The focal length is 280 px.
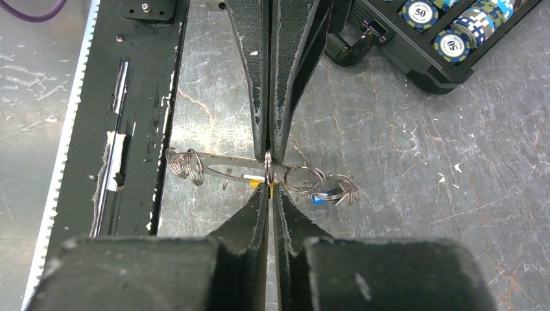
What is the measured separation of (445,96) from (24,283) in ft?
1.772

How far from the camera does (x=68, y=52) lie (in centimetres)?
36.3

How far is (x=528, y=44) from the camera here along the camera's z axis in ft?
1.196

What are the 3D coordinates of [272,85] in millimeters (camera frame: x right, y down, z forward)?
(0, -30, 120)

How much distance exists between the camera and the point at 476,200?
0.326m

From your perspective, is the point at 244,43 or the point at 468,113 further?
the point at 468,113

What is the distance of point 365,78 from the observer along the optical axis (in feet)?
1.168

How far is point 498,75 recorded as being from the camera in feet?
1.169

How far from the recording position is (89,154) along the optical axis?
0.335 m

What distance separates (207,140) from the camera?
1.120 ft

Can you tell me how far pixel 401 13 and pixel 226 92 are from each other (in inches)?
8.77

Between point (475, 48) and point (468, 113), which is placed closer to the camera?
point (475, 48)

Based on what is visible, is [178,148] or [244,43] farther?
[178,148]

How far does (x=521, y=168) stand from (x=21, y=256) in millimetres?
590

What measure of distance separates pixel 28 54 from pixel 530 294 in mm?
667

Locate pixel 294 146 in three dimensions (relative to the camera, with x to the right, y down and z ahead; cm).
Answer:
(2.6, -1.3, 33.9)

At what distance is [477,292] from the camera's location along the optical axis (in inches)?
1.21
